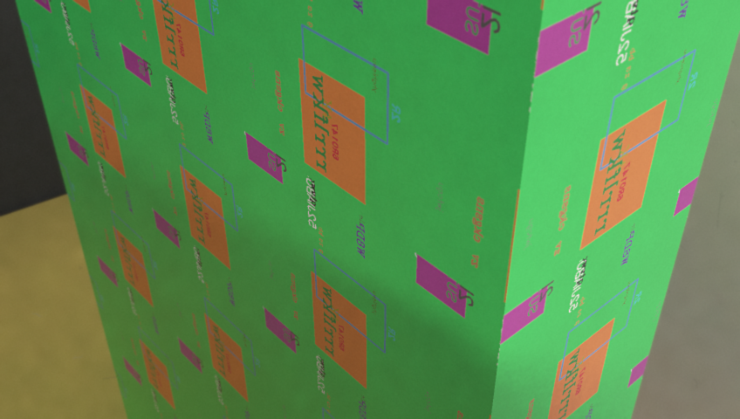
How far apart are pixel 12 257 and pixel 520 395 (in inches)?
15.04

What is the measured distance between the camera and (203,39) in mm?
187

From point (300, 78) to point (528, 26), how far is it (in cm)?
5.8

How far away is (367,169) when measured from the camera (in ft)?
0.527

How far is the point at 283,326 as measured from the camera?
0.219 metres

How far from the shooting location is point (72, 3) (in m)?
0.232

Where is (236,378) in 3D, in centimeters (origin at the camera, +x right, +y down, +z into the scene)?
(-3.8, 4.8, 26.0)

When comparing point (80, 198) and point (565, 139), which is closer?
point (565, 139)

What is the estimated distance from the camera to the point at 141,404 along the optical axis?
1.170ft

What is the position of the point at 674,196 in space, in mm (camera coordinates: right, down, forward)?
(59, -2, 174)

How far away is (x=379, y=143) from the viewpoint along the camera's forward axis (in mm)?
154

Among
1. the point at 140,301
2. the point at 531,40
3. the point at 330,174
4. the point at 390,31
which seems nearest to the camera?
the point at 531,40

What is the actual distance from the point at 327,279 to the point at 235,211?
34 mm

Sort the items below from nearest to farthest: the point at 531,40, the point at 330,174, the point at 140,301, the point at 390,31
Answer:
1. the point at 531,40
2. the point at 390,31
3. the point at 330,174
4. the point at 140,301

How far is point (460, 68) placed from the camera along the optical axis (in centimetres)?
13.1

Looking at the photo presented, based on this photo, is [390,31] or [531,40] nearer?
[531,40]

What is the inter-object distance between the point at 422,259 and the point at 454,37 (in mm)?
45

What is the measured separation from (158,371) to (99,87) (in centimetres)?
11.7

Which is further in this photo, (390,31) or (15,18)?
(15,18)

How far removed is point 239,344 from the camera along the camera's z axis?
246mm

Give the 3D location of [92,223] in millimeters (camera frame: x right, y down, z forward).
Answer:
(-92, 5, 302)

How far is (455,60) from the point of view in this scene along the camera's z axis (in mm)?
131

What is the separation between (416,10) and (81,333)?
1.154 feet
